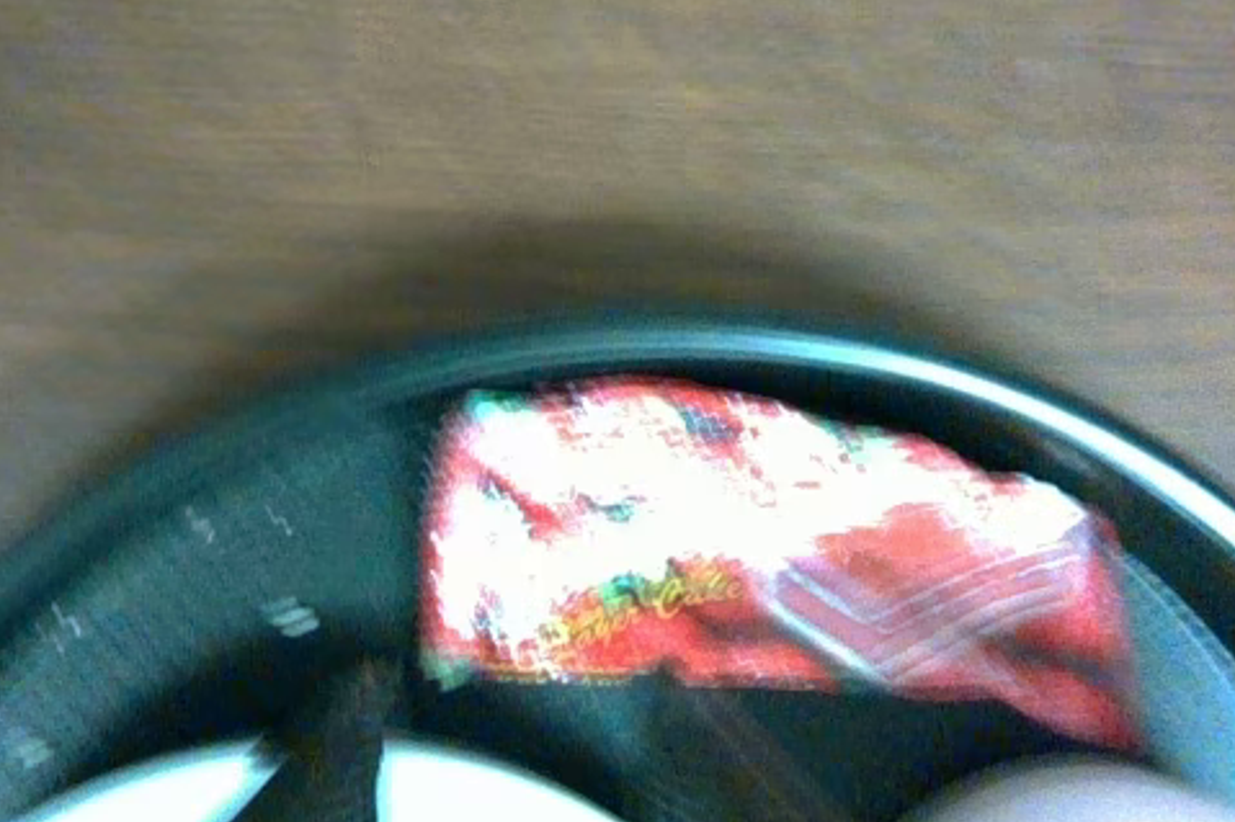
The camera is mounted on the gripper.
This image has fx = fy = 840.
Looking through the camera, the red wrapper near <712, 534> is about 6.1 inches away.
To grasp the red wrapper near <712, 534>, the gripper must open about 2.1 inches.
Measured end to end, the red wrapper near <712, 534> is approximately 5.4 inches.
